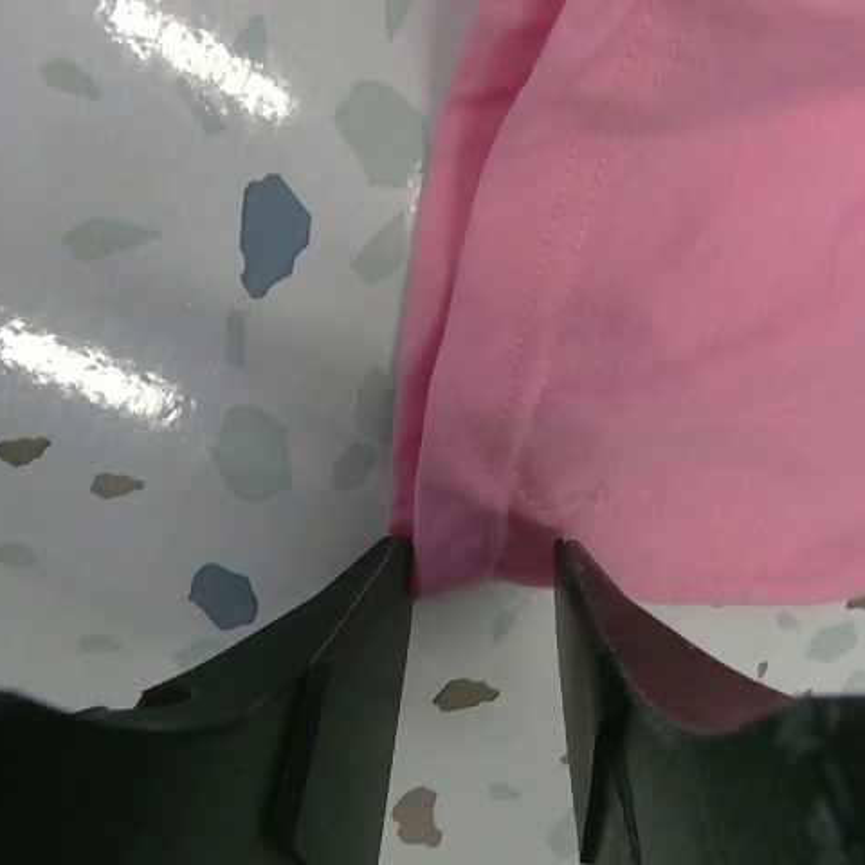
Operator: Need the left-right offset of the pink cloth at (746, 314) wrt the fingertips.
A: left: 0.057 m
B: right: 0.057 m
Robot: B: right: 0.057 m
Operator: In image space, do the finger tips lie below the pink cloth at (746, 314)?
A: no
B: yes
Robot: B: yes
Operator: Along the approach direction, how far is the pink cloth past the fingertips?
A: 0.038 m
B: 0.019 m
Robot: A: 0.038 m
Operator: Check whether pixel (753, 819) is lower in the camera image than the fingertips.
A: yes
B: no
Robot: A: yes
